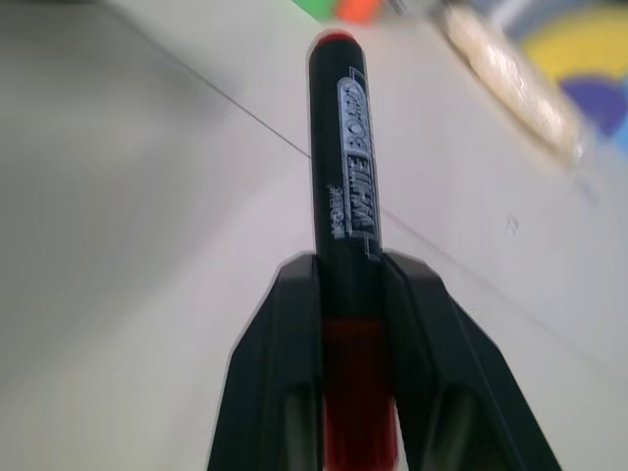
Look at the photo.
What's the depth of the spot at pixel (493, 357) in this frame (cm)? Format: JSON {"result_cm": 6.3}
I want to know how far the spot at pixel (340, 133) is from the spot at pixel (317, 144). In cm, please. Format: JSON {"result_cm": 0.7}
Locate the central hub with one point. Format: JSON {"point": null}
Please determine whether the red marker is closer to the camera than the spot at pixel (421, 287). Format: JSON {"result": false}
